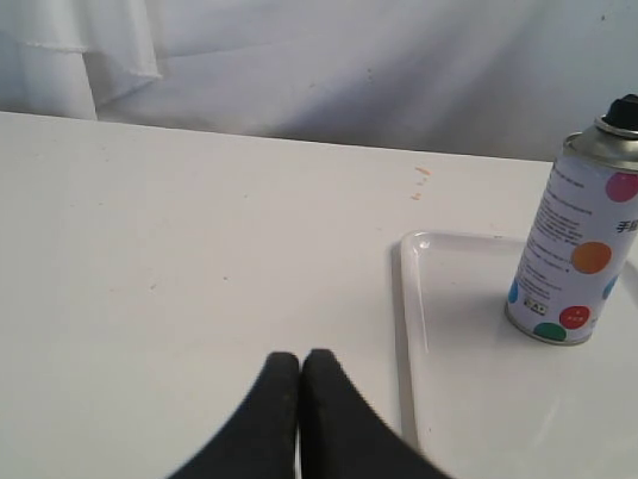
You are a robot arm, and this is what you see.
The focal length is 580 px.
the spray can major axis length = 16.2 centimeters
